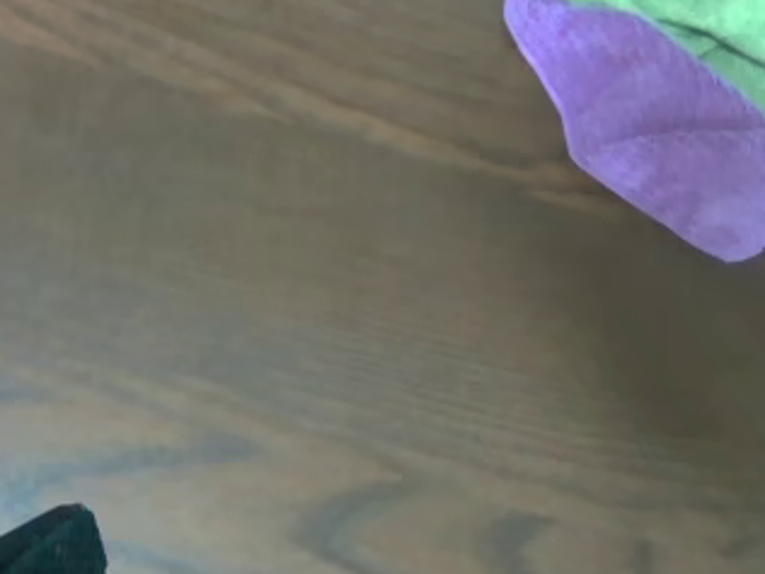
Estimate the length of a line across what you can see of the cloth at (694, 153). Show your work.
Physical span ≈ 9.0 cm
Edge pixels: (662, 222), (728, 82)
Span in pixels = √((728 - 662)² + (222 - 82)²) = 155 px
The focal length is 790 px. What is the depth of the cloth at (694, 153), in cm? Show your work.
Depth = focal length · physical span / span in pixels = 790 · 9.0 / 155 = 45.9 cm
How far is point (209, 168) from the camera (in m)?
0.431
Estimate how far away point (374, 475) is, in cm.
40.1
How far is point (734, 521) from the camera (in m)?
0.438
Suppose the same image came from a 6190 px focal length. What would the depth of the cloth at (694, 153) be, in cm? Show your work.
Depth = focal length · physical span / span in pixels = 6190 · 9.0 / 155 = 359.4 cm
